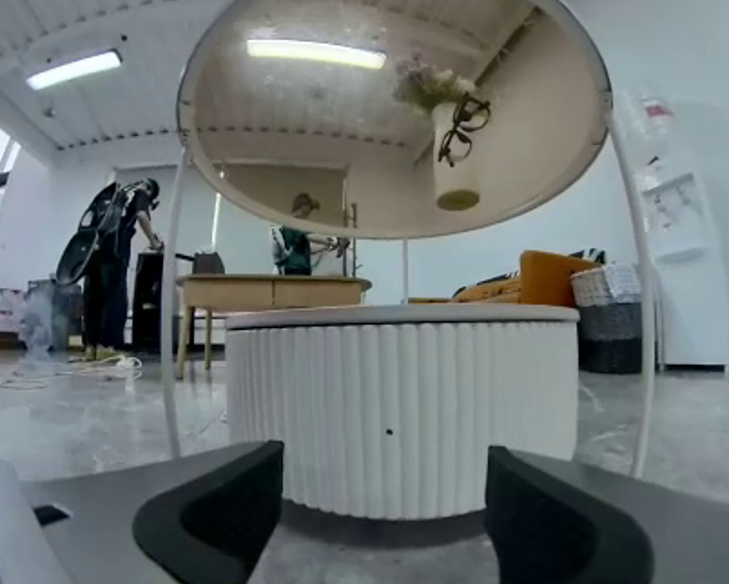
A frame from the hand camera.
1. Could you estimate how far the spot at (564, 325) is from the camera (mm)?
About 195 mm.
2. Which object has the greater depth, the white ribbed round drum at (398, 398) or the round top tray at (398, 91)?
The round top tray.
3. Could you estimate how far the spot at (338, 519) is from the camera (mm)?
About 216 mm.
4. Camera distance of the spot at (524, 106) (mm)?
About 264 mm.
5. What is the depth value of the spot at (524, 86) (mm)?
About 234 mm.
6. Is the spot at (583, 434) nearer to the camera than the spot at (476, 213), or the other way round?
The spot at (583, 434).
7. What's the 3D distance the white ribbed round drum at (398, 398) to the round top tray at (398, 91) (mm)?
About 317 mm.
8. What's the z-distance of the spot at (194, 113) from the camera (mm)?
About 261 mm.
